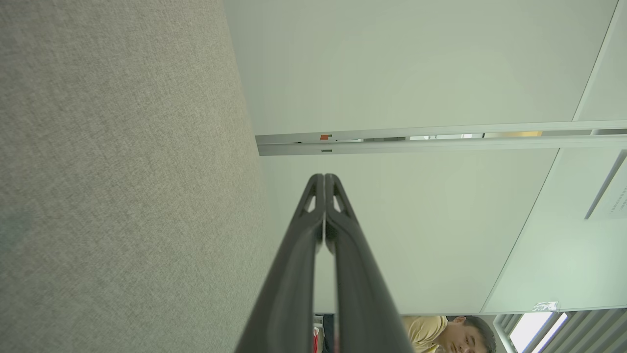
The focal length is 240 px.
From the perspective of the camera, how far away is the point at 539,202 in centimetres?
86.6

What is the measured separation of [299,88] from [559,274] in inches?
56.24

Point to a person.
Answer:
[440,333]

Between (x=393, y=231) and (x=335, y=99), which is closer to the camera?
(x=335, y=99)

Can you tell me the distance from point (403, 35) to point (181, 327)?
72.0 cm

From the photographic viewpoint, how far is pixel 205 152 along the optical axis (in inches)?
10.19

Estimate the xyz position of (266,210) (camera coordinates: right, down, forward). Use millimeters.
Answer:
(-95, 83, 473)

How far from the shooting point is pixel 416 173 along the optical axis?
0.82 metres

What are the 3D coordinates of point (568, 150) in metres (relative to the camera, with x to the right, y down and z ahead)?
(0.839, -0.060, 0.751)

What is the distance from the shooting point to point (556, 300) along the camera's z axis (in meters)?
1.14

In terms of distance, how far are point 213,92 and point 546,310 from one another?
71.08 inches

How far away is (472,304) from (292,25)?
1508 millimetres

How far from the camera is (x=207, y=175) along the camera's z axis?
261 millimetres

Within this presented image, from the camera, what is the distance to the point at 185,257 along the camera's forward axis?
22.1 cm

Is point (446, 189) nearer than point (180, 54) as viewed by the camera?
No

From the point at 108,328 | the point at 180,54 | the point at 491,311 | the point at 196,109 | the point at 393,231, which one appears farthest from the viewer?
the point at 491,311

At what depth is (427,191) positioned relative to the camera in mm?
860

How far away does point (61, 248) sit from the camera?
0.400 feet
